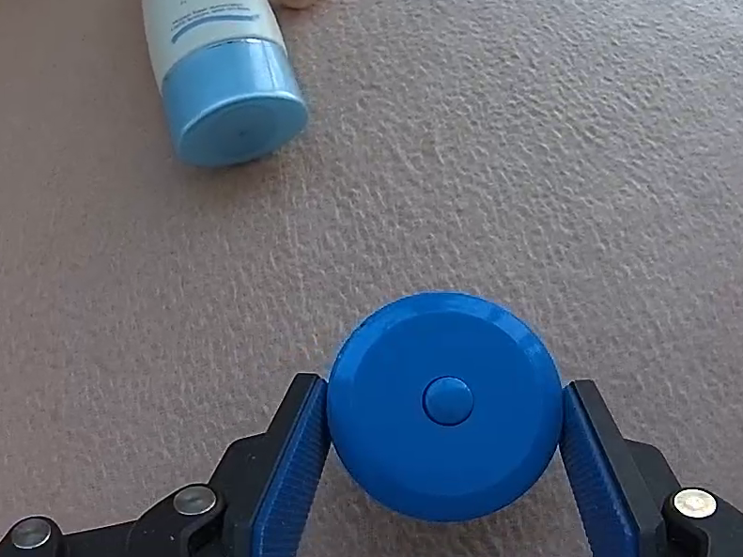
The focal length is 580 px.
[request] Looking at this photo, which side of the round blue lid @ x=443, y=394 holds the blue cap @ x=235, y=102, left or right?
[reply] left
[request] Which would survive longer if the image were gradually cropped from the right: the round blue lid or the blue cap @ x=235, y=102?
[reply] the blue cap
[request] Reading the image from its top edge downward, does the blue cap @ x=235, y=102 come after the round blue lid?
[reply] no
